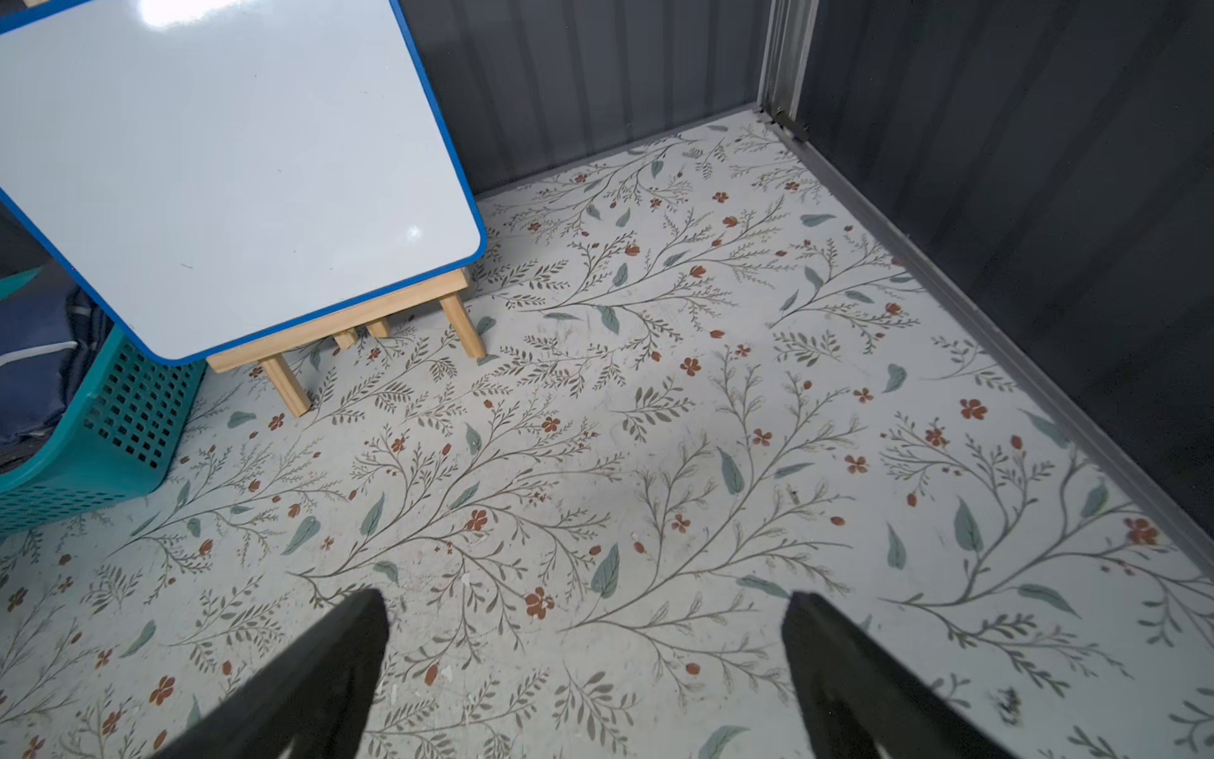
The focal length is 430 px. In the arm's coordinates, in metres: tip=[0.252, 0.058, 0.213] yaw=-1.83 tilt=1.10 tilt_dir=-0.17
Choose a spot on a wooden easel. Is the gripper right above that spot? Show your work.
Wooden easel: at (461, 326)
Spot straight below the gripper: (655, 673)
Offset right in the picture ≈ -0.155 m
Offset up in the picture ≈ 0.248 m
Picture right, in the arm's axes = (cos(yaw), sin(yaw)) = (cos(-1.83), sin(-1.83)) = (-0.256, -0.967)
Picture up, in the arm's axes = (-sin(yaw), cos(yaw)) = (0.967, -0.256)
Move = offset right · picture right + offset up · picture up = -0.155 · (-0.256, -0.967) + 0.248 · (0.967, -0.256) = (0.279, 0.086) m
Goal = tip + move = (0.252, 0.058) + (0.279, 0.086) = (0.531, 0.144) m
Length of the move = √(0.279² + 0.086²) = 0.292 m
Lined up (within 0.02 m)? 0.292 ≥ 0.02, so no
